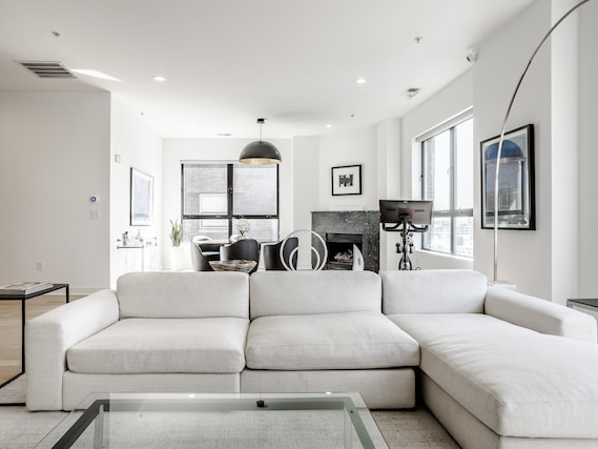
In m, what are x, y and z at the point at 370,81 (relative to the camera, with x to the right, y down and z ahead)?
(0.86, -1.73, 4.97)

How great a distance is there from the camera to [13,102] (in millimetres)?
5302

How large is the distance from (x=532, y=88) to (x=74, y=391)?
12.2ft

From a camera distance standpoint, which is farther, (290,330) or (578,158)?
(578,158)

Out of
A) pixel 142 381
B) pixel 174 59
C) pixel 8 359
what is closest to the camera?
pixel 142 381

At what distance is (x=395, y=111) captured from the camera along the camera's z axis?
6.41 meters

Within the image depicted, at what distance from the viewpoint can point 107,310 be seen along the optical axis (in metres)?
2.40

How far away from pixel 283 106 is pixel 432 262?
3.07 meters

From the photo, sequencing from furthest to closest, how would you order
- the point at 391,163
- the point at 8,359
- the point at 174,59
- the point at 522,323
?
1. the point at 391,163
2. the point at 174,59
3. the point at 8,359
4. the point at 522,323

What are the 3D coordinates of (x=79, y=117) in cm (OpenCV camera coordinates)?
(-292, -143, 535)

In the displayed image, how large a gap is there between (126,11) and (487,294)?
344cm

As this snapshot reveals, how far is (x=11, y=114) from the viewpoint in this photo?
17.4 ft

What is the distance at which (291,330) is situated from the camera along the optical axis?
2.18 metres

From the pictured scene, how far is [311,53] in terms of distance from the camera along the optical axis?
4.12m

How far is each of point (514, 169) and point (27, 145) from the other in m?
5.73

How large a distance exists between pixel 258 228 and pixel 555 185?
6.04 meters

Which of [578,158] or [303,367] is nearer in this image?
[303,367]

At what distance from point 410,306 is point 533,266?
125 cm

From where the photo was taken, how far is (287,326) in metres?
2.27

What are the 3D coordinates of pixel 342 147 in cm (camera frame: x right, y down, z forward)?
(82, -146, 781)

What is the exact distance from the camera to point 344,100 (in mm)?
5744

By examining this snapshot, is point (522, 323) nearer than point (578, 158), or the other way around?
point (522, 323)

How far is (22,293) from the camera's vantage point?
232 centimetres
